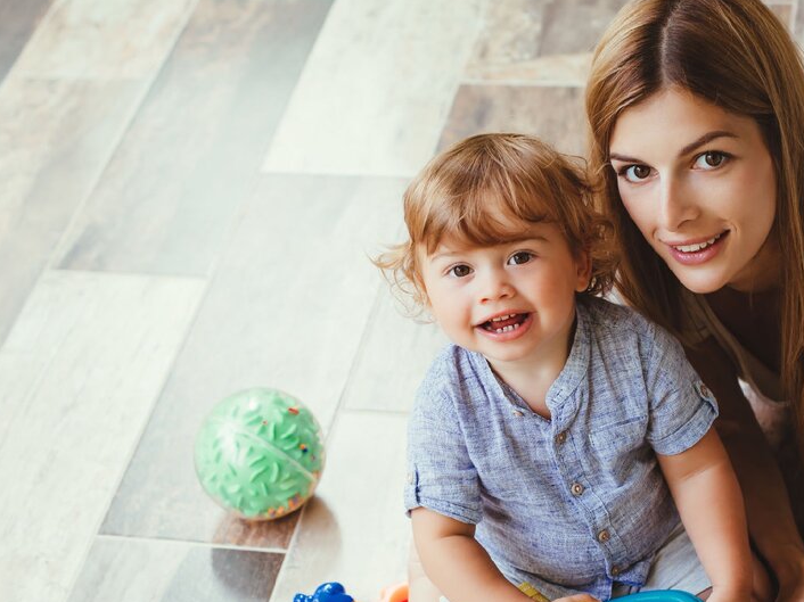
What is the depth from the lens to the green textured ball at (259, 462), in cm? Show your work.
Opposite edges: (259, 387), (259, 521)
Actual size parallel to the image plane ≈ 15.9 cm
Size in pixels = 521 − 387 = 134 px
Focal length ≈ 1360 px
Depth = focal length × actual size ÷ size in pixels = 1360 × 15.9 ÷ 134 = 161.4 cm
